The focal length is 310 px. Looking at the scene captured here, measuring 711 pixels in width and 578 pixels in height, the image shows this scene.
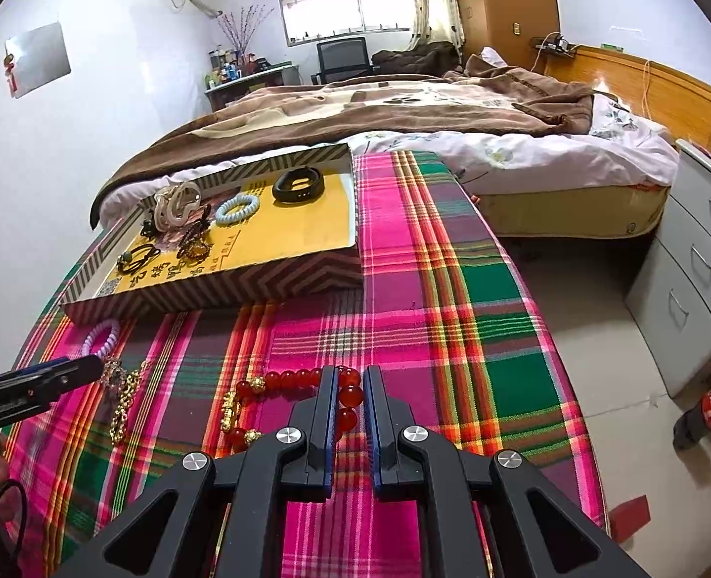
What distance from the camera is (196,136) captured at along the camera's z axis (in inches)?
32.07

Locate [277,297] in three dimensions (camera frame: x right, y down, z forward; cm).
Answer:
(-5.5, 0.6, 21.0)

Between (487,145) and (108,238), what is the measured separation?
0.715 metres

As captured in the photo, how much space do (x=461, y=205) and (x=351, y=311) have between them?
0.160m

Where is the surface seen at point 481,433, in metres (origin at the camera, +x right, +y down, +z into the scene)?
(0.061, 0.069, 0.125)

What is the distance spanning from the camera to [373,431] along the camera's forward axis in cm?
8.2

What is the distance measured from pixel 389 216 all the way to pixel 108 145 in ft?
5.951

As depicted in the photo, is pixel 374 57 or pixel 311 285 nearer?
pixel 311 285

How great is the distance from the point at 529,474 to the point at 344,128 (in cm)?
77.7

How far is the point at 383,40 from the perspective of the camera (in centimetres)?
199.6

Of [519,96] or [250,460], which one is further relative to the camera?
[519,96]

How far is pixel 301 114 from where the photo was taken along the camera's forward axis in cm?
93.5

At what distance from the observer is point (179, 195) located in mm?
330

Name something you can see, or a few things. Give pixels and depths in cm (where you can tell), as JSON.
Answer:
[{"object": "pale blue coil bracelet", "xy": [237, 210]}, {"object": "plaid cloth", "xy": [449, 313], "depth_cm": 18.2}, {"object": "striped tray", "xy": [212, 294], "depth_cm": 20.4}, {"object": "black band", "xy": [298, 183]}, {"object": "cola bottle", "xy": [706, 408]}, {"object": "red bead bracelet", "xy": [301, 393]}]

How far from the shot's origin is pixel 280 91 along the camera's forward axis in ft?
5.213

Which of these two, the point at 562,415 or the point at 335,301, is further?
the point at 335,301

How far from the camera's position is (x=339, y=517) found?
106mm

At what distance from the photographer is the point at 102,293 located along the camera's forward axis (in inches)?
10.32
